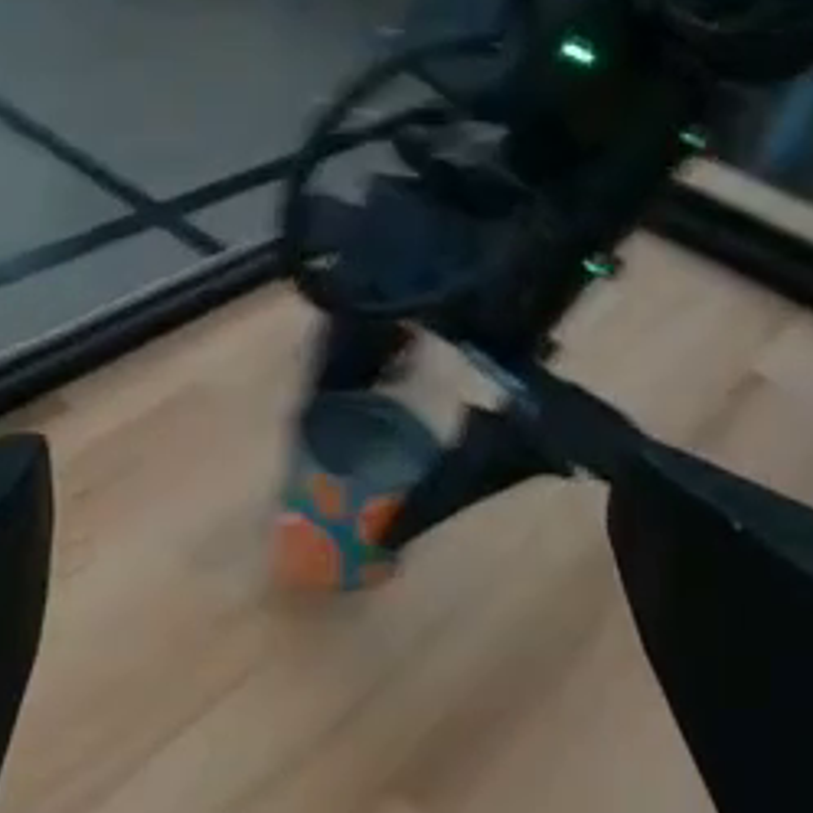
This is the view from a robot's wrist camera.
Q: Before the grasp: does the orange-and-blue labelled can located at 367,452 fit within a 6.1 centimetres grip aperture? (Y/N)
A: Y
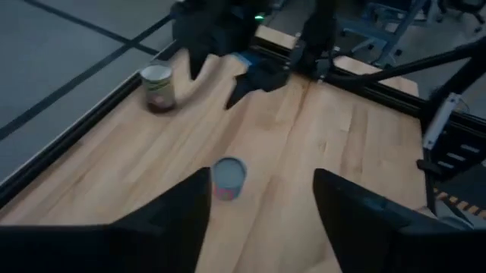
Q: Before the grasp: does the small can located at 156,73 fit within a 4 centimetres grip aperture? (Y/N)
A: N
